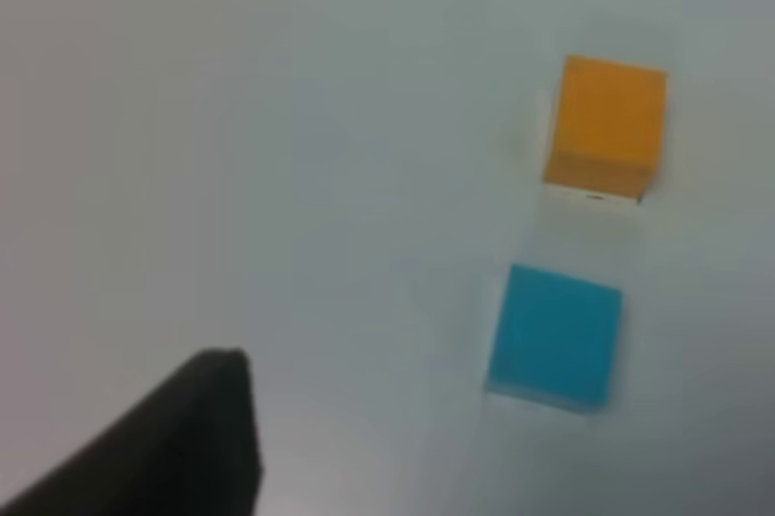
Reading the picture as a north-up map, is the orange cube seen at column 606, row 143 further north than the cyan-blue block seen at column 553, row 356?
Answer:
Yes.
If the cyan-blue block seen at column 553, row 356 is the target, which direction of camera turn would worsen the aim, left or right?
Answer:
Left.
To nudge the orange cube seen at column 606, row 143 with the gripper, which way should the gripper head, right or left, from the camera's view?
Answer:
Right.
